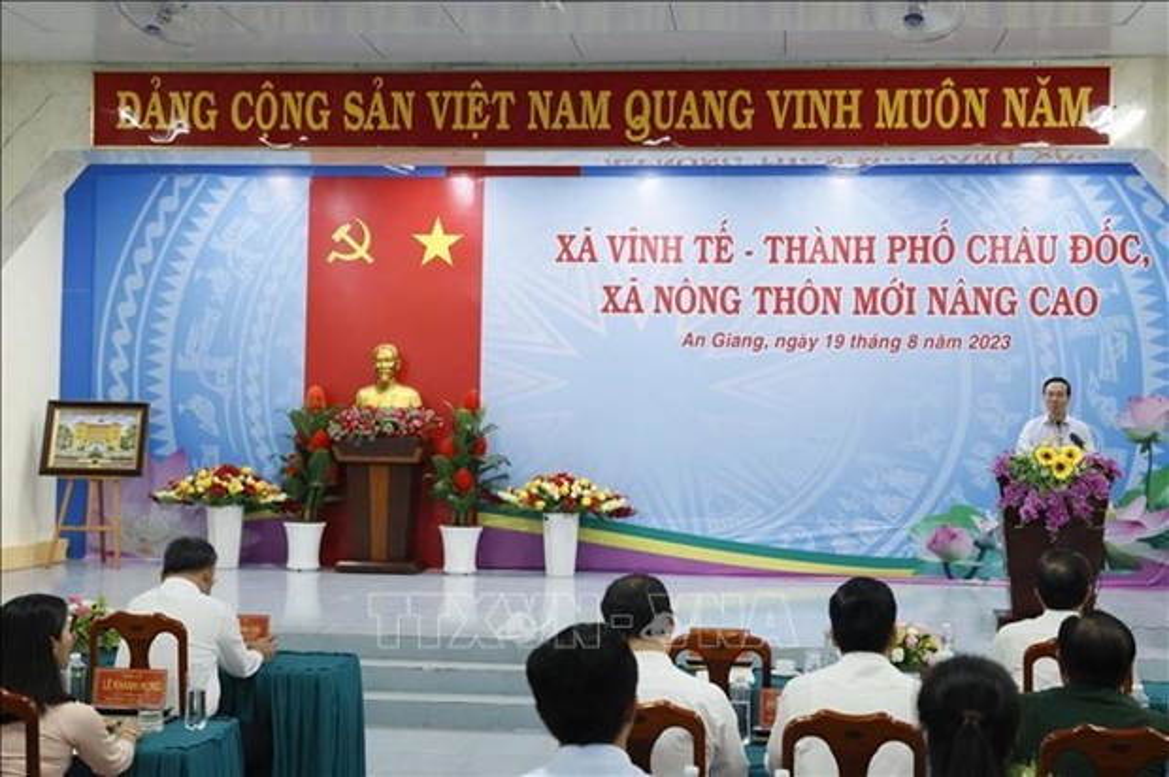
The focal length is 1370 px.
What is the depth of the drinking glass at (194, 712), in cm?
377.9
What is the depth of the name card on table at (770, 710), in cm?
364.1
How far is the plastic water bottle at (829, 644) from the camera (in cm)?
417.6
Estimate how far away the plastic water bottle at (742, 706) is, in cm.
384.0
